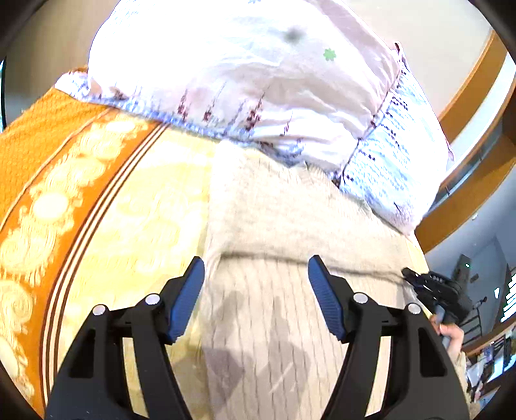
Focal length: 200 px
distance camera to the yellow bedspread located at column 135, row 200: 16.3cm
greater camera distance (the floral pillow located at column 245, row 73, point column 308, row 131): point column 308, row 131
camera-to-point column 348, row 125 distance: 32.4cm
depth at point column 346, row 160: 36.7cm
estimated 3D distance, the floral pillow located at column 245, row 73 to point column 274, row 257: 22.5cm
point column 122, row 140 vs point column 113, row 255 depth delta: 7.2cm
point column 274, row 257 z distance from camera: 19.6cm
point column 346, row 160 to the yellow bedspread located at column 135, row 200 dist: 37.2cm
